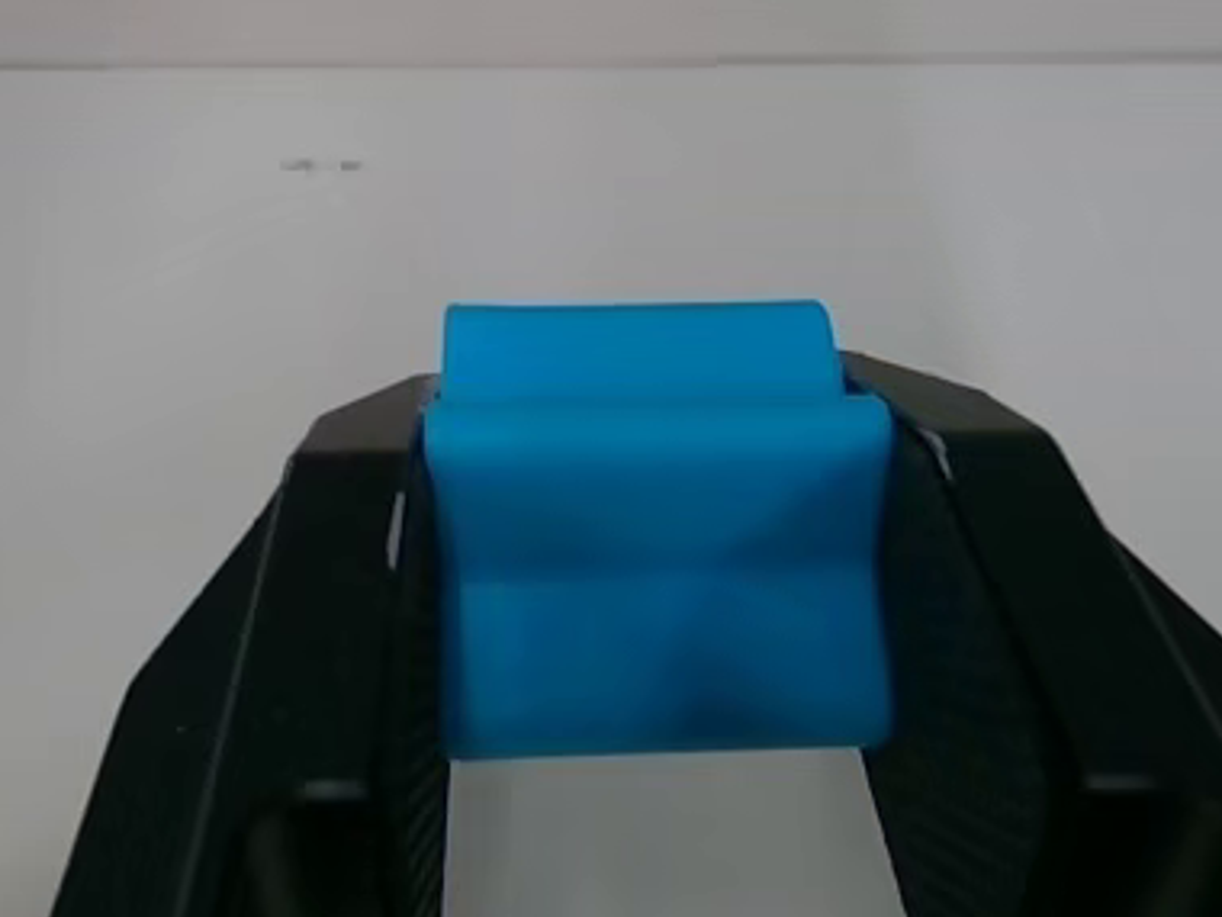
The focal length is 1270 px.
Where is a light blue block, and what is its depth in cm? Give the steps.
Position in the image: (664, 567)
Edges: (657, 307), (663, 751)
Apparent size = √((663 − 657)² + (751 − 307)²) = 444 px
Actual size ≈ 3.0 cm
Depth = focal length × actual size ÷ apparent size = 1270 × 3.0 ÷ 444 = 8.6 cm
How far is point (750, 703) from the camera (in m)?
0.079
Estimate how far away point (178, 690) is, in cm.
6.4
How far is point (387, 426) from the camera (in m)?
0.077
